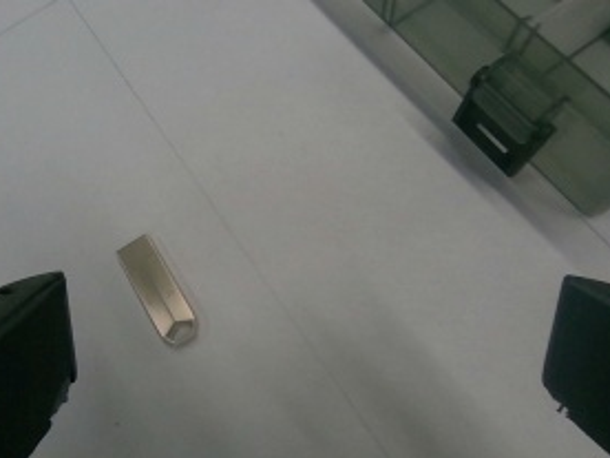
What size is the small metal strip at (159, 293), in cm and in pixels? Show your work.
Physical size ≈ 3.9 cm
Edge pixels: (130, 242), (187, 342)
Size in pixels = √((187 - 130)² + (342 - 242)²) = 115 px
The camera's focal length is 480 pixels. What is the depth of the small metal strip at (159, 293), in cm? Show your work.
Depth = focal length × physical size / size in pixels = 480 × 3.9 / 115 = 16.3 cm
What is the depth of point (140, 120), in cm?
17.7
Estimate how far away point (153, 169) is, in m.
0.171
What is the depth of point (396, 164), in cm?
16.0
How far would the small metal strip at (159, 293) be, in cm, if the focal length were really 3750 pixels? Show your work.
Depth = focal length × physical size / size in pixels = 3750 × 3.9 / 115 = 127.2 cm
